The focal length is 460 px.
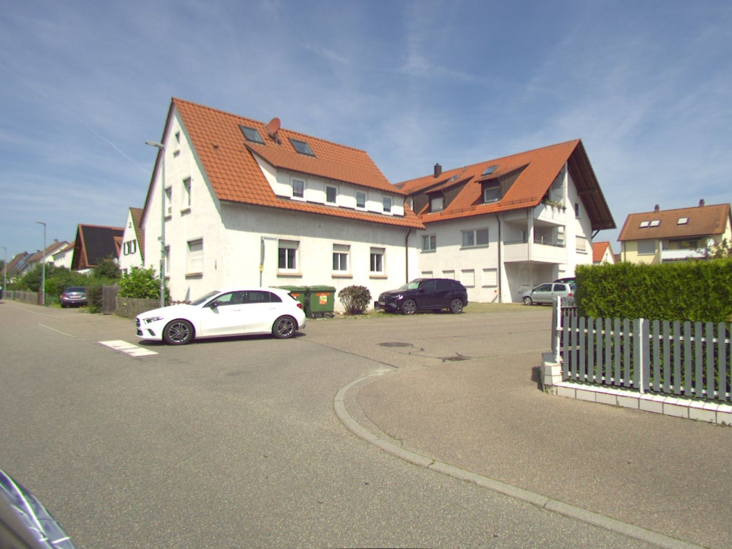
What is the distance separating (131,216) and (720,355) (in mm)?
50901

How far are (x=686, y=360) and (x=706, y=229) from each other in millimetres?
53279

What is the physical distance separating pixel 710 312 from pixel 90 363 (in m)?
10.3

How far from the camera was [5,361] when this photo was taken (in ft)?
31.3

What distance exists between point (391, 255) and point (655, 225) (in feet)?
142

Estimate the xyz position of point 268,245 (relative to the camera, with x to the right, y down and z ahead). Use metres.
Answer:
(-3.96, -1.14, 18.80)

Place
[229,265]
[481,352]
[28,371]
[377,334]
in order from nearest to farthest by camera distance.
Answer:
1. [28,371]
2. [481,352]
3. [377,334]
4. [229,265]

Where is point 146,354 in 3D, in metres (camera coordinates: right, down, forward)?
(-4.82, 1.72, 10.30)

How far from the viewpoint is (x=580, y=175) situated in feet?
114

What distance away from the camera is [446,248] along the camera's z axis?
112 ft

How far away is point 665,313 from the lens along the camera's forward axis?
541 cm

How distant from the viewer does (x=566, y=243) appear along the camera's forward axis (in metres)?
32.4

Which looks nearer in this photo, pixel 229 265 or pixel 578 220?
pixel 229 265

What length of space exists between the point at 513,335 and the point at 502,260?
1723 centimetres

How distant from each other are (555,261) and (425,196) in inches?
469

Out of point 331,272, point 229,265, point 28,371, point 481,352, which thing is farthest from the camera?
point 331,272

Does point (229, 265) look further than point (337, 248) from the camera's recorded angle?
No

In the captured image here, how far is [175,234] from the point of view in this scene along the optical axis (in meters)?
20.7

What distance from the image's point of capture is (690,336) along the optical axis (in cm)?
490

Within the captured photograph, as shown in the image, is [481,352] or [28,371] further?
[481,352]

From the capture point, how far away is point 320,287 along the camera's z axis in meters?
18.9

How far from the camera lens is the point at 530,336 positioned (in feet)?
45.0

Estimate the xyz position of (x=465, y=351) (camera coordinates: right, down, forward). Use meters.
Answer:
(2.32, 1.75, 10.55)
